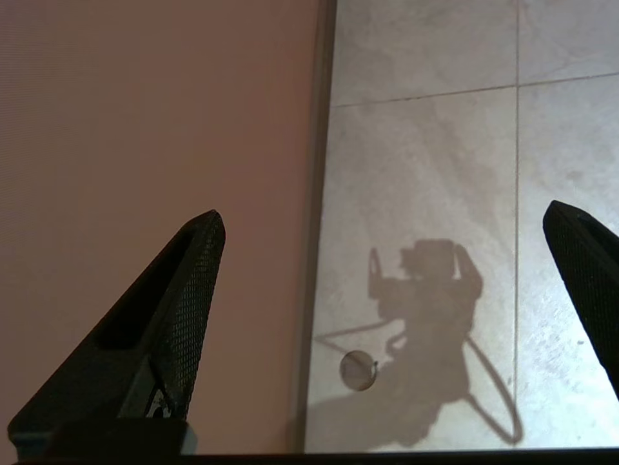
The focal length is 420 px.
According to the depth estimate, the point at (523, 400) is 54.1 centimeters from the camera.
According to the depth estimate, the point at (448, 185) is 62.6 centimeters from the camera.
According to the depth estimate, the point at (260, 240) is 59.2 centimeters from the camera.
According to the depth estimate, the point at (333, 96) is 75.7 centimeters from the camera.
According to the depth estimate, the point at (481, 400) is 56.6 centimeters from the camera.
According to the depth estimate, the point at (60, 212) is 34.7 centimeters from the camera.
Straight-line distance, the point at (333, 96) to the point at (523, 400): 57.2 centimeters.
